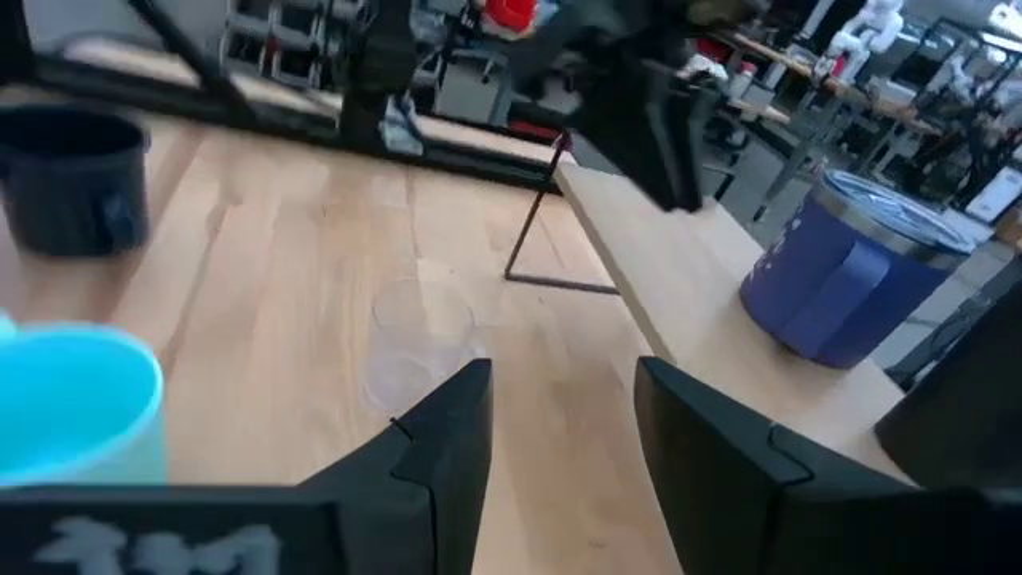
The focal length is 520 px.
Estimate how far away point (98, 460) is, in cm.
21.4
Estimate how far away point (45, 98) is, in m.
0.543
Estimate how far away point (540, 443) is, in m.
0.412
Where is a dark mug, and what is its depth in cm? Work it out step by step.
Position in the image: (72, 149)
Edge pixels: (74, 107), (74, 256)
Span in pixels = 256 - 107 = 149 px
True span ≈ 11.9 cm
Depth = focal length · true span / span in pixels = 520 · 11.9 / 149 = 41.5 cm
